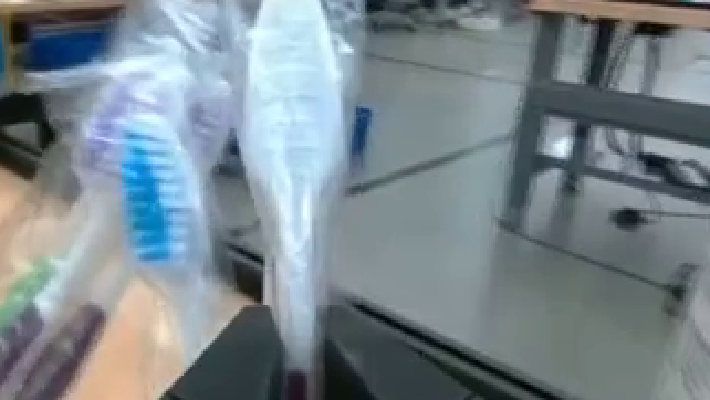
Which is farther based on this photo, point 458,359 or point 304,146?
point 458,359

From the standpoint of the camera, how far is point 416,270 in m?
2.32

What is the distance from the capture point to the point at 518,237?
2.66 m

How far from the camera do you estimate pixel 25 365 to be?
161mm

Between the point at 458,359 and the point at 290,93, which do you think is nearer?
the point at 290,93

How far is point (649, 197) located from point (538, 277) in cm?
106.6

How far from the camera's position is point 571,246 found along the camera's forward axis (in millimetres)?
2632

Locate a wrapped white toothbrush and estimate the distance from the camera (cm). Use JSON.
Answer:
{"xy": [290, 98], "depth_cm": 11.5}

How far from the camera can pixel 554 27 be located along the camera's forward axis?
2511mm

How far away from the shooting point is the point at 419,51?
214.27 inches

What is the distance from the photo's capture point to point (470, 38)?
220.72 inches

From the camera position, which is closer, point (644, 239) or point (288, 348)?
point (288, 348)

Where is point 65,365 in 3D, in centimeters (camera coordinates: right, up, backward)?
(-7.2, -4.1, -16.6)

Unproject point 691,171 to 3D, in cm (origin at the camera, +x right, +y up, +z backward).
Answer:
(113.9, 9.8, -272.1)

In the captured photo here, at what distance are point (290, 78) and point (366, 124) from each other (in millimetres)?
3320

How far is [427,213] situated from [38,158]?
230.0 centimetres

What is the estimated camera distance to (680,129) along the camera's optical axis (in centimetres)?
235.5

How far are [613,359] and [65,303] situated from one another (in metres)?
1.99
